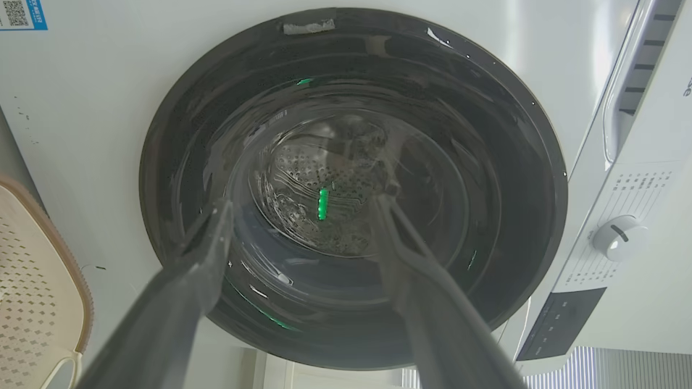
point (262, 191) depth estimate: 19.7 inches
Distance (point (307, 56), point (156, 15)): 6.9 inches
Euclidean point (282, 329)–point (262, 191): 8.5 inches
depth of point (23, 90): 16.2 inches
